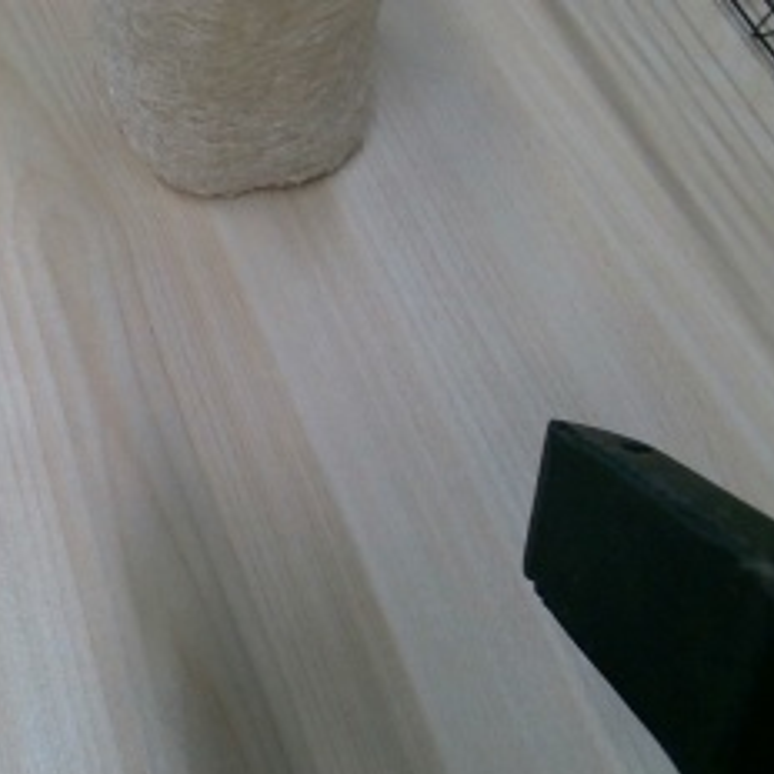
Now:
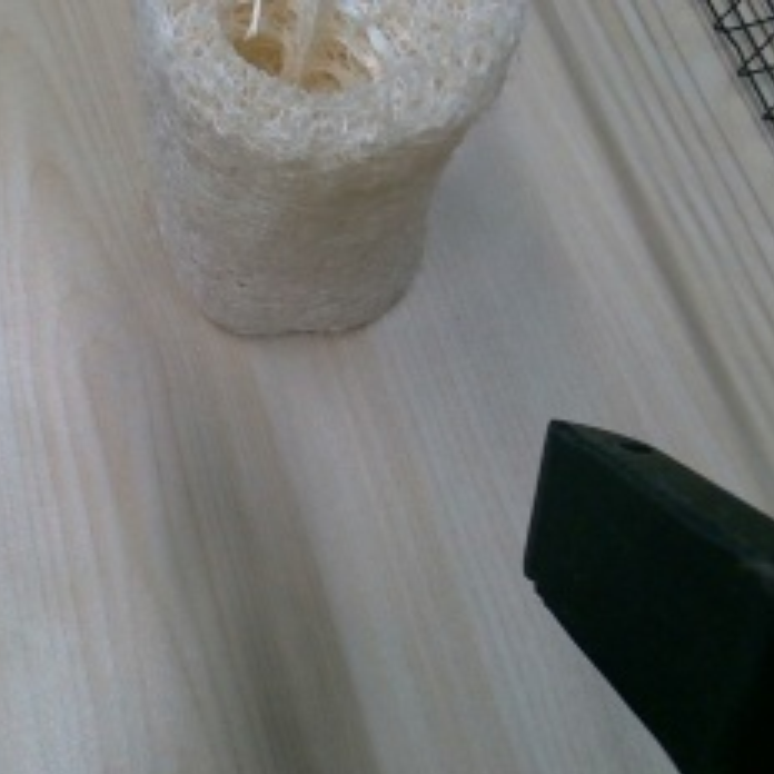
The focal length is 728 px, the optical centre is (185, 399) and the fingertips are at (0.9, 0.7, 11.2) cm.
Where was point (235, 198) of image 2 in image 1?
out of view
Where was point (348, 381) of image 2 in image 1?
[319, 246]
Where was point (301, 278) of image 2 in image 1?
[254, 103]
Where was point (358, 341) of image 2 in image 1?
[321, 197]
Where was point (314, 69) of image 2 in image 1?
out of view
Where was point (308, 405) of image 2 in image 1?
[282, 276]
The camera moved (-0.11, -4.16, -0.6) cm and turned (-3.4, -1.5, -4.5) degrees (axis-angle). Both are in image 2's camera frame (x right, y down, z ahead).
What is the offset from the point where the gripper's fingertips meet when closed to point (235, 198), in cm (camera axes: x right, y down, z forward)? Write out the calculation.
Match in image 1: out of view, so can't triangulate
Estimated depth ≈ 12.0 cm
Right of the camera = (x - centre x) · depth / focal length = (235 - 185) · 12.0 / 728 = 0.8 cm
Down from the camera = (y - centre y) · depth / focal length = (198 - 399) · 12.0 / 728 = -3.3 cm
From the fingertips = (right, down, depth) - fingertips = (0.8, -3.3, 12.0) - (0.9, 0.7, 11.2) = (-0.1, -4.0, 0.8) cm
Between the fingers? no
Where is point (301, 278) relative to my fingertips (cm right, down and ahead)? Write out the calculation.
Match in image 1: (254, 103)
Lens distortion: small
Without the rotation = (254, 103) rotated by (3.4, 1.5, 4.5) degrees = (301, 58)
Shift in y = 58 - 278 = -220 px
Pixels from centre = 58 - 399 = -341 px
Depth = (focal length · move down - pixels from centre · move ahead) / shift = (728 · (-4.16) - (-341) · (-0.6)) / (-220) = (-3028.48 - 204.6) / (-220) = -3233.08 / (-220) = 14.7 cm
Right of the camera = (x - centre x) · depth / focal length = (301 - 185) · 14.7 / 728 = 2.3 cm
Down from the camera = (y - centre y) · depth / focal length = (278 - 399) · 14.7 / 728 = -2.4 cm
From the fingertips = (right, down, depth) - fingertips = (2.3, -2.4, 14.7) - (0.9, 0.7, 11.2) = (1.4, -3.1, 3.5) cm
Between the fingers? no
